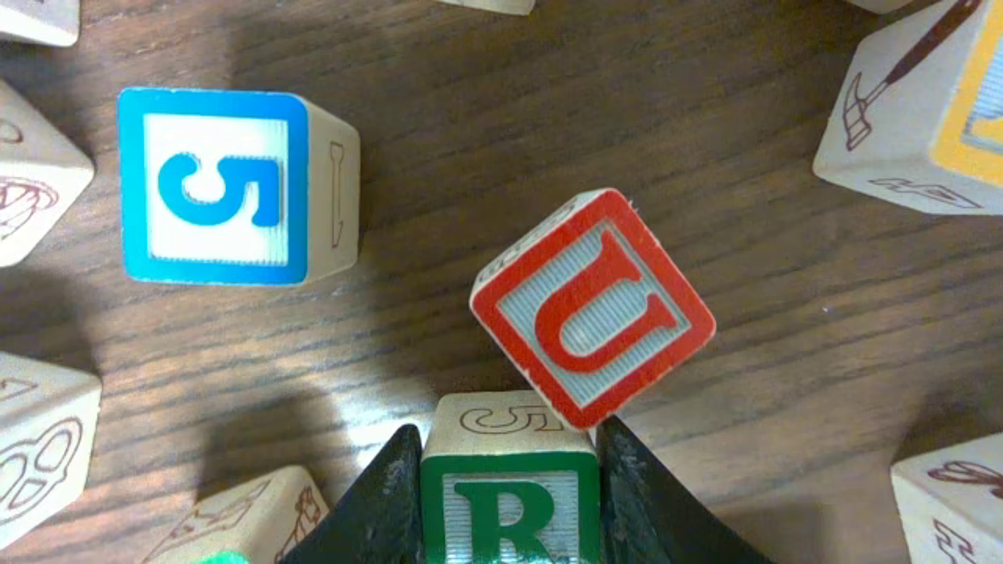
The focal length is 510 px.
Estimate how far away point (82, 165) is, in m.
0.105
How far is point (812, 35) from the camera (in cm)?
10.5
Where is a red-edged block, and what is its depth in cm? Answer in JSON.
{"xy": [586, 304], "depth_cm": 8.1}
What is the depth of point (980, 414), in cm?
11.5
